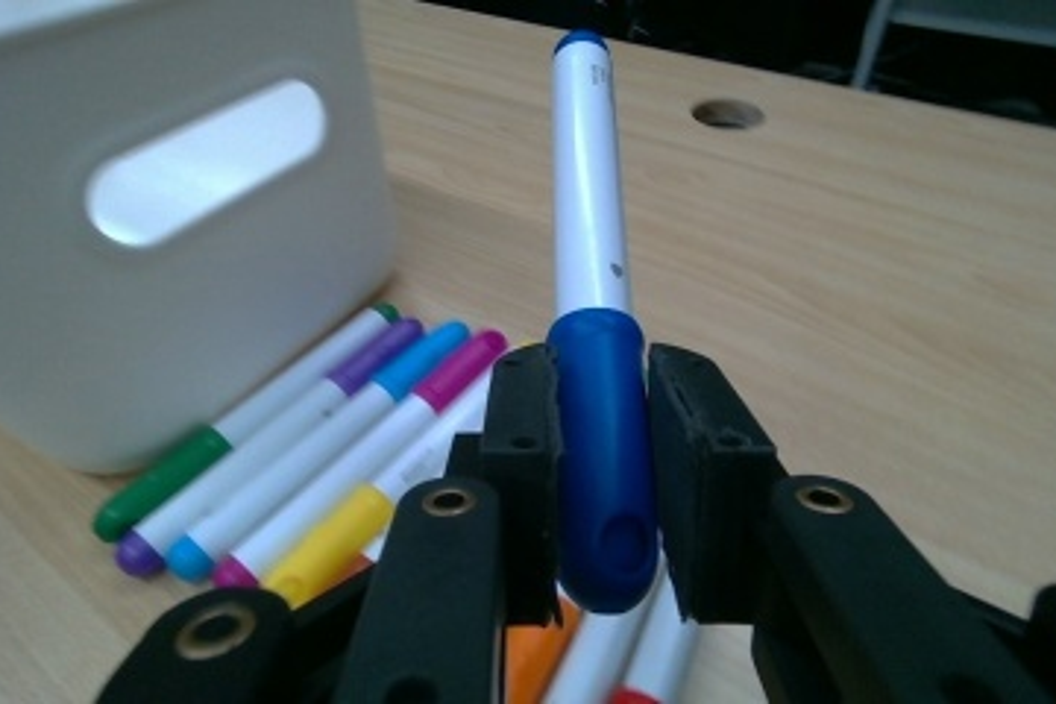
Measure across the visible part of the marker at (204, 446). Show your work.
Physical size ≈ 13.2 cm
Opposite edges: (94, 531), (390, 305)
Size in the image = √((390 - 94)² + (531 - 305)²) = 372 px
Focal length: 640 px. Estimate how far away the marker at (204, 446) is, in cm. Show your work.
Distance from the camera = focal length · physical size / size in the image = 640 · 13.2 / 372 = 22.7 cm
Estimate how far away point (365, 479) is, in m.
0.21
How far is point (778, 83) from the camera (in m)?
0.47
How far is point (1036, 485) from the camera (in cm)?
22.0
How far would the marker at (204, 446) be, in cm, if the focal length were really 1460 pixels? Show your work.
Distance from the camera = focal length · physical size / size in the image = 1460 · 13.2 / 372 = 51.8 cm
